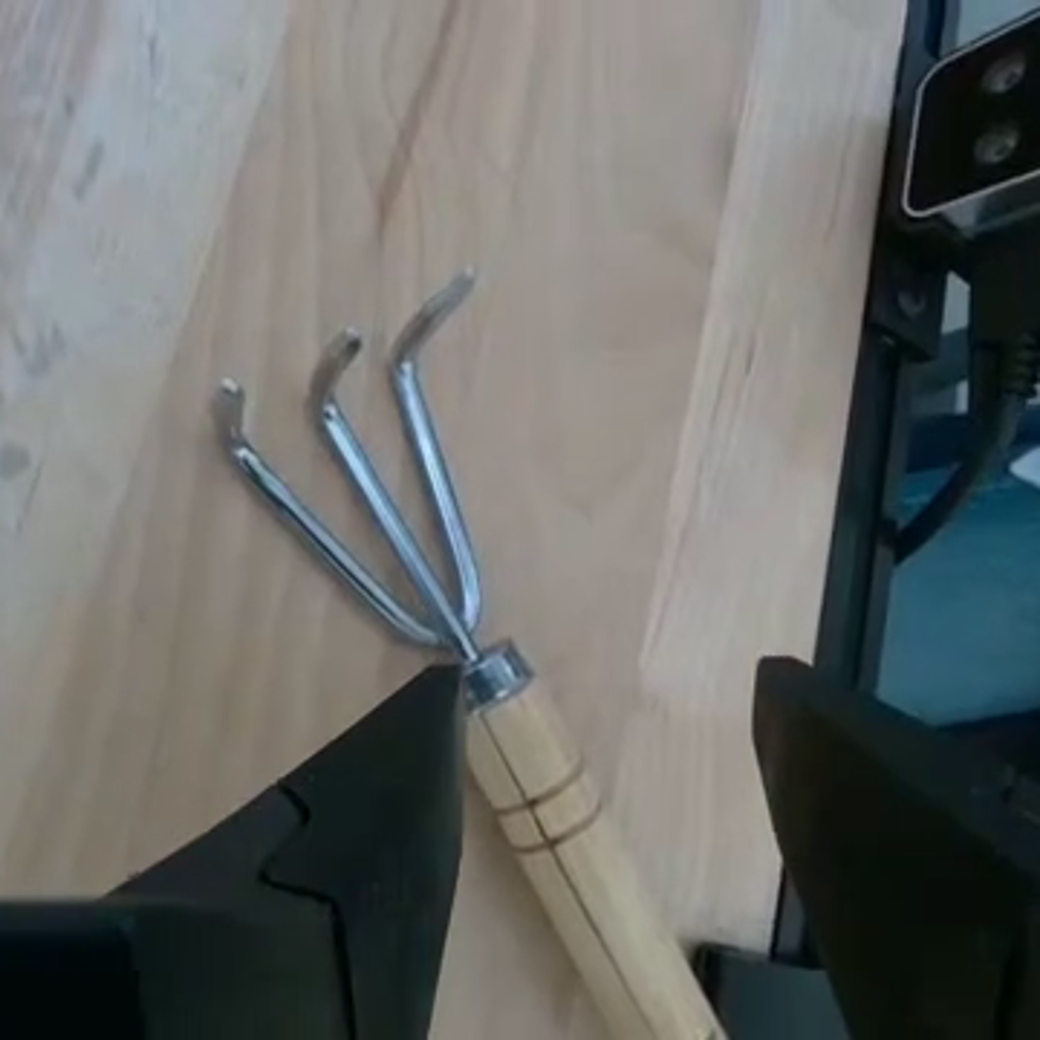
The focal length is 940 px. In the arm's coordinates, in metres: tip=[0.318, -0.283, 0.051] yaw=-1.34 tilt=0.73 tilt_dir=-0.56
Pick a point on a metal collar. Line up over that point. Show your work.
Metal collar: pixel (495, 680)
Where the gripper would land: (407, 684)
Error right in the image ≈ 0.008 m
Error up in the image ≈ 0.001 m
Image right, in the arm's axes = (cos(yaw), sin(yaw)) = (cos(-1.34), sin(-1.34)) = (0.229, -0.973)
Image up, in the arm's axes = (-sin(yaw), cos(yaw)) = (0.973, 0.229)
Move = error right * image right + error up * image up = 0.008 * (0.229, -0.973) + 0.001 * (0.973, 0.229) = (0.003, -0.008) m
Target = tip + move = (0.318, -0.283) + (0.003, -0.008) = (0.321, -0.291) m
Length of the move = sqrt(0.003^2 + (-0.008)^2) = 0.009 m
Lined up already (within 0.02 m)? 0.009 < 0.02, so yes
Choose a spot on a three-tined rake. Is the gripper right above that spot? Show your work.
Three-tined rake: pixel (368, 492)
Where the gripper would land: (407, 684)
Error right in the image ≈ -0.008 m
Error up in the image ≈ 0.031 m
Image right, in the arm's axes = (cos(yaw), sin(yaw)) = (cos(-1.34), sin(-1.34)) = (0.229, -0.973)
Image up, in the arm's axes = (-sin(yaw), cos(yaw)) = (0.973, 0.229)
Move = error right * image right + error up * image up = -0.008 * (0.229, -0.973) + 0.031 * (0.973, 0.229) = (0.028, 0.015) m
Target = tip + move = (0.318, -0.283) + (0.028, 0.015) = (0.346, -0.268) m
Length of the move = sqrt(0.028^2 + 0.015^2) = 0.032 m
Lined up (within 0.02 m)? 0.032 >= 0.02, so no
